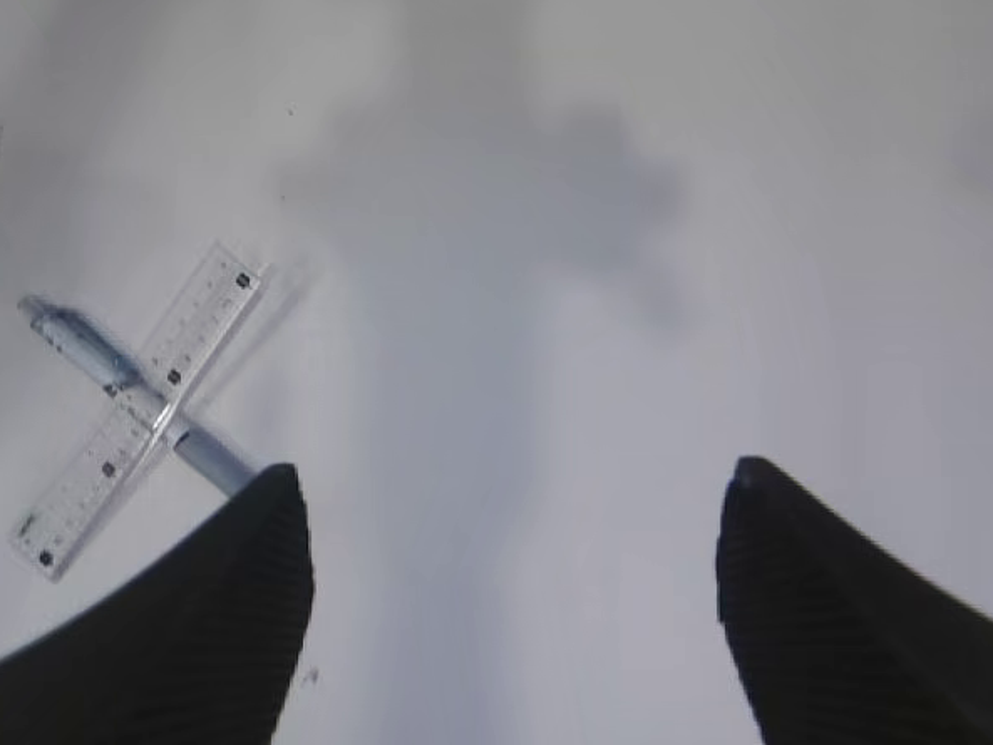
the ruler at pixel (220,292) left-right relation to gripper: Left.
TCP approach distance the ruler at pixel (220,292): 21.1 centimetres.
